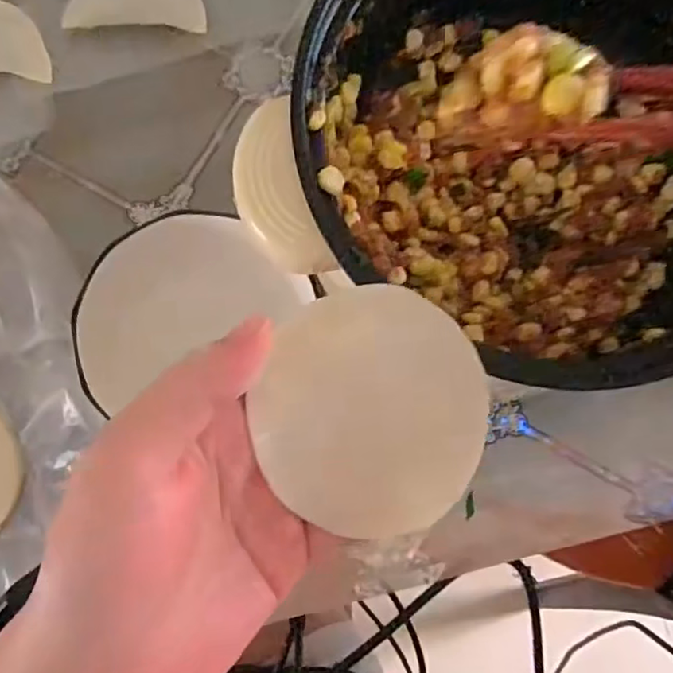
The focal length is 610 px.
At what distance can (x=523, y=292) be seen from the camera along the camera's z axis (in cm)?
29.8

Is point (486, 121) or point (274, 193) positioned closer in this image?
point (486, 121)

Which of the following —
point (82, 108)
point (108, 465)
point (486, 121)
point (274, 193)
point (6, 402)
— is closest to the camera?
point (108, 465)

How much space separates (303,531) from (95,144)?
263mm

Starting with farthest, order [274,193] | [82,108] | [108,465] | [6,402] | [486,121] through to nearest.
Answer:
[82,108]
[6,402]
[274,193]
[486,121]
[108,465]

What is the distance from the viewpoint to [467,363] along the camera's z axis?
201 millimetres

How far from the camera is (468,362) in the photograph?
201 millimetres

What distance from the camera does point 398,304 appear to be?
0.673 ft

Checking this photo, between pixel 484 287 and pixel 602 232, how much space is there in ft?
0.200

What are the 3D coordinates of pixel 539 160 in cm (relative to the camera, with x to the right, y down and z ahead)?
(9.0, -7.6, 31.3)

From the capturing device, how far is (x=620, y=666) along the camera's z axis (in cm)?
56.5

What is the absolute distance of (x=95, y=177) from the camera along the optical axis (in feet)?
1.133

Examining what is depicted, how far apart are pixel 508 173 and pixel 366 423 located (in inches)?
6.33

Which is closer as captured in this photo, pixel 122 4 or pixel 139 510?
pixel 139 510

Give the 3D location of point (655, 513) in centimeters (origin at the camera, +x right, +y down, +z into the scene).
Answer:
(16.7, 9.8, 33.9)

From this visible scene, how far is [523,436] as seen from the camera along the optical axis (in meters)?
0.344

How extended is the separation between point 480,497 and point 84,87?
12.51 inches

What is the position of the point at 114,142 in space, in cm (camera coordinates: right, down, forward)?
(-12.8, -10.6, 35.4)

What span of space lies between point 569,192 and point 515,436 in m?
0.123

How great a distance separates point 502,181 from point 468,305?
63 millimetres

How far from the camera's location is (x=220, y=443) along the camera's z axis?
0.594 ft

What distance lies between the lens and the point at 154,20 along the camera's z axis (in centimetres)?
37.0

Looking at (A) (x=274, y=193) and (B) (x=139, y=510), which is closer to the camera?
(B) (x=139, y=510)
